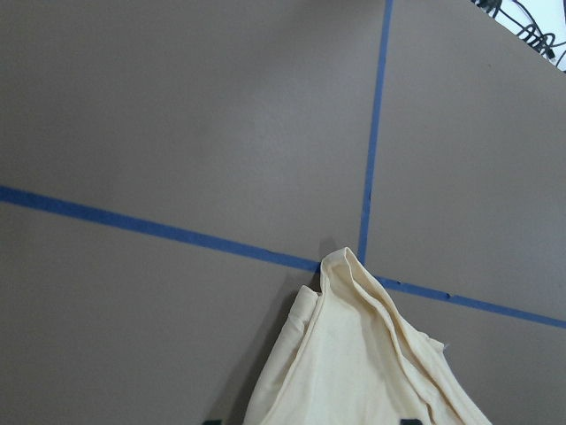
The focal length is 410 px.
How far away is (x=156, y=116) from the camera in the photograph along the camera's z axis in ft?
1.019

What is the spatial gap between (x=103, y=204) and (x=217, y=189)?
0.274 ft

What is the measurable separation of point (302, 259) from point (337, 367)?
0.093 metres

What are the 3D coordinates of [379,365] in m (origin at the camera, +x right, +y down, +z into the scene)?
(0.087, 0.136, 0.373)

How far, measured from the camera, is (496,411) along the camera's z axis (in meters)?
0.465

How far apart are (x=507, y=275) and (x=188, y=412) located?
0.409 m

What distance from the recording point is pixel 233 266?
322 millimetres

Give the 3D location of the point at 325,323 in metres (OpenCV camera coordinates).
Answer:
(0.036, 0.093, 0.354)

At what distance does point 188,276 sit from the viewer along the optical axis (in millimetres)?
304

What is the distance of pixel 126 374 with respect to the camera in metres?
0.274

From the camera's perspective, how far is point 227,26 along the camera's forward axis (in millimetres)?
355

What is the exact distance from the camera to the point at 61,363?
0.844ft

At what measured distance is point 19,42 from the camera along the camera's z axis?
10.70 inches

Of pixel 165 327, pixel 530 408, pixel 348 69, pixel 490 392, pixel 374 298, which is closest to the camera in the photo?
pixel 165 327

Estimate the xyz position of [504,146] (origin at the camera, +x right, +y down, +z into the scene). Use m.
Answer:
(0.293, -0.091, 0.545)

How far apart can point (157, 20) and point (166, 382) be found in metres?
0.272

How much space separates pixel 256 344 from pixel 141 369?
87 mm

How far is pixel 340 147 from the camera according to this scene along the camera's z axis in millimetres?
397

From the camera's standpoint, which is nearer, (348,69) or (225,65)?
(225,65)

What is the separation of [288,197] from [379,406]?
20.3 cm

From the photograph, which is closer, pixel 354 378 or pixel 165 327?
pixel 165 327

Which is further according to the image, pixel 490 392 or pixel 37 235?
pixel 490 392

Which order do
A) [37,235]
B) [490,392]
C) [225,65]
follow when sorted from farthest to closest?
[490,392], [225,65], [37,235]
